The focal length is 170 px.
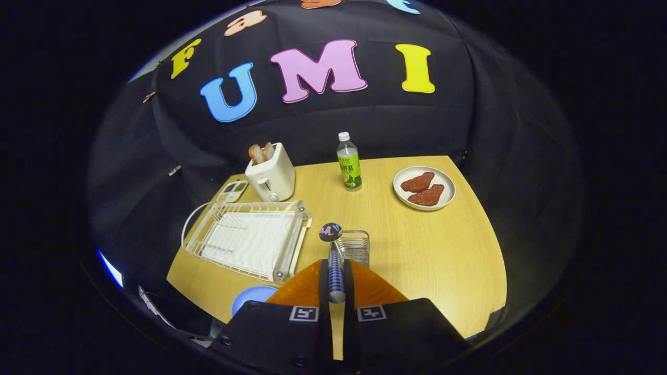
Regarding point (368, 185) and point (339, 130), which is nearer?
point (368, 185)

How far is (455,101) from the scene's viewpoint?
52.5cm

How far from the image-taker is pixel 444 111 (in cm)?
57.3

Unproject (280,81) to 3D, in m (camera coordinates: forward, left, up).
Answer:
(0.512, 0.231, 0.520)

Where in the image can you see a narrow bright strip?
[111,269]

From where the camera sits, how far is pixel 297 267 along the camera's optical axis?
36.8cm

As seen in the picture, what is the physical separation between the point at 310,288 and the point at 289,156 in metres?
0.78

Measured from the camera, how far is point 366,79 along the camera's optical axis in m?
0.51

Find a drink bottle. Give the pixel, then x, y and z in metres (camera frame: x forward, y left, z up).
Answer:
[349, 162], at (0.468, -0.033, 0.102)

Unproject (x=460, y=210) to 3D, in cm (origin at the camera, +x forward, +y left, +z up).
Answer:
(39.3, -34.8, -5.2)

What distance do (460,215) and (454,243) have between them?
0.10 meters

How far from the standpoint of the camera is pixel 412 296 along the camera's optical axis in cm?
25.9

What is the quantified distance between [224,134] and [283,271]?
791 mm

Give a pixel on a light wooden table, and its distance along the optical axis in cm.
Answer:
[432, 245], 34.3 cm

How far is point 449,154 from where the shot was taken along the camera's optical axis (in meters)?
0.74

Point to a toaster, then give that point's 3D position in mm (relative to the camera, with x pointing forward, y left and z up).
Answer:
(271,174), at (492, 205, 68)

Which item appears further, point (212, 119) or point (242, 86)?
point (212, 119)

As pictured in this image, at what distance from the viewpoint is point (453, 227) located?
1.187 feet

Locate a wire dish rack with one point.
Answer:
[247, 236]

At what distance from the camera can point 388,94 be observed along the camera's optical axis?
0.55m

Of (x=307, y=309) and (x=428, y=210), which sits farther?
(x=428, y=210)

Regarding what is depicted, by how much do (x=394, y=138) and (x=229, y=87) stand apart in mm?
816
